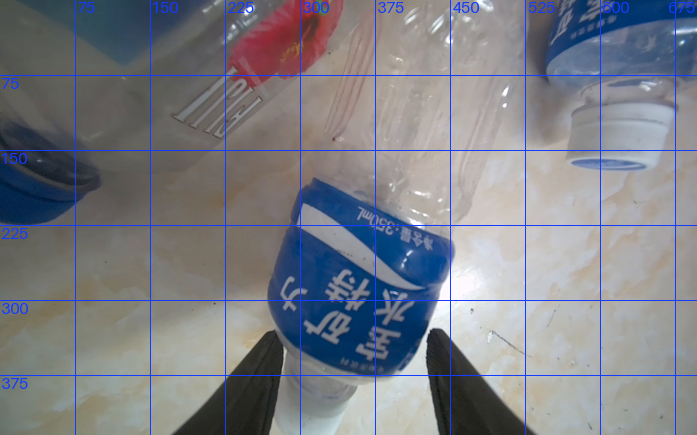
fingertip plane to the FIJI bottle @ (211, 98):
2.5 centimetres
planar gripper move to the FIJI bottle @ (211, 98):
Left: 4.5 centimetres, up: 8.2 centimetres
